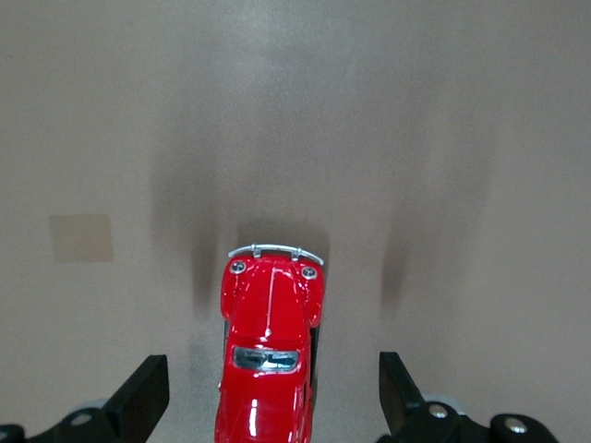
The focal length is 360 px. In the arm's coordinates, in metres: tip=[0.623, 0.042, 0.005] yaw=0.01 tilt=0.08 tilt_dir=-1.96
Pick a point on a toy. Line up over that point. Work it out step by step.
Toy: at (269, 352)
Going straight down, the gripper lands at: (275, 360)
Offset right in the image ≈ 0.000 m
Offset up in the image ≈ 0.016 m
Image right, in the arm's axes = (cos(yaw), sin(yaw)) = (cos(0.01), sin(0.01)) = (1.000, 0.010)
Image up, in the arm's axes = (-sin(yaw), cos(yaw)) = (-0.010, 1.000)
Move = offset right × image right + offset up × image up = 0.000 × (1.000, 0.010) + 0.016 × (-0.010, 1.000) = (0.000, 0.016) m
Goal = tip + move = (0.623, 0.042) + (0.000, 0.016) = (0.623, 0.058) m
Distance to move = √(0.000² + 0.016²) = 0.016 m
Already lined up (within 0.02 m)? 0.016 < 0.02, so yes
